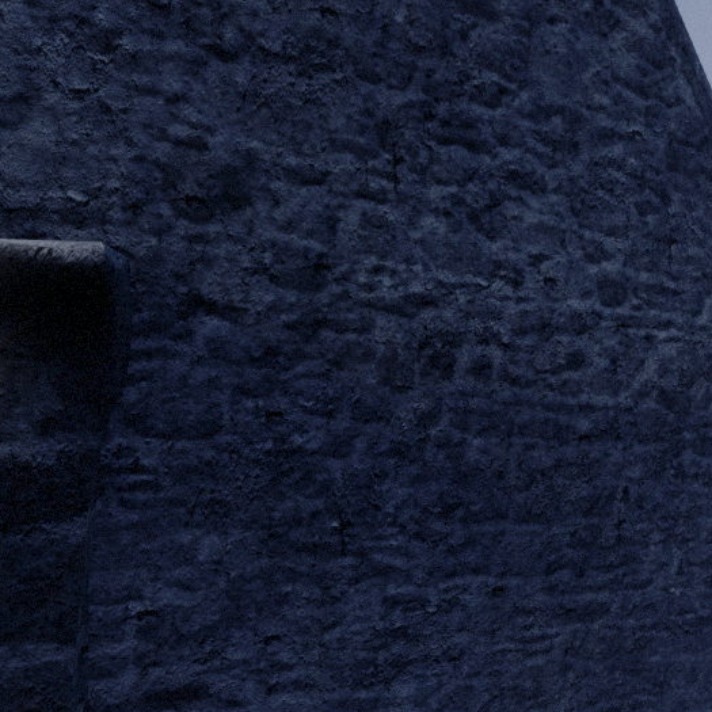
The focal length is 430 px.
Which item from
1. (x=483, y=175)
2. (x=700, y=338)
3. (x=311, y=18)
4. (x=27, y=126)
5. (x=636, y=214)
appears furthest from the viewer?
(x=700, y=338)

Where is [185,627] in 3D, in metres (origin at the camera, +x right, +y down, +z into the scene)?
(-0.81, 1.29, 2.08)

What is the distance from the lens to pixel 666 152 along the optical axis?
2.63 m

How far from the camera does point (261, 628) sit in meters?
2.18

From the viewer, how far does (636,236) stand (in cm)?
261

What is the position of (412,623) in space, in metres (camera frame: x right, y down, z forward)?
(0.33, 1.52, 2.40)

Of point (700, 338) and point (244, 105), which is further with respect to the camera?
point (700, 338)

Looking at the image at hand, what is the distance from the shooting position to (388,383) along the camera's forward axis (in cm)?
226

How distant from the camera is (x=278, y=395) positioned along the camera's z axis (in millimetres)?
2121

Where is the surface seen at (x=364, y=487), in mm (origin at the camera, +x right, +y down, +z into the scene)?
(48, 696, 2269)

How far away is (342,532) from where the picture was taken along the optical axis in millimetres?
2256

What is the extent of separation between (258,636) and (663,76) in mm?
3926

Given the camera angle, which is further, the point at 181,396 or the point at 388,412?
the point at 388,412

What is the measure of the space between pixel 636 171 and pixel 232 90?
7.64ft

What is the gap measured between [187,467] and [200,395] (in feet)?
1.11

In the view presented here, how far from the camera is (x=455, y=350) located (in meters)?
2.35

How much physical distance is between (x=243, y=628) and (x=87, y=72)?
2.55m

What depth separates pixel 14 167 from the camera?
1778mm

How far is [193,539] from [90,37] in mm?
2154

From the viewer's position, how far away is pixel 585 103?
2447mm

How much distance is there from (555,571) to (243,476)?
204 cm

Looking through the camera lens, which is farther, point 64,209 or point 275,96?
point 275,96

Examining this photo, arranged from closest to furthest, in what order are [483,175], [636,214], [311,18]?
1. [311,18]
2. [483,175]
3. [636,214]
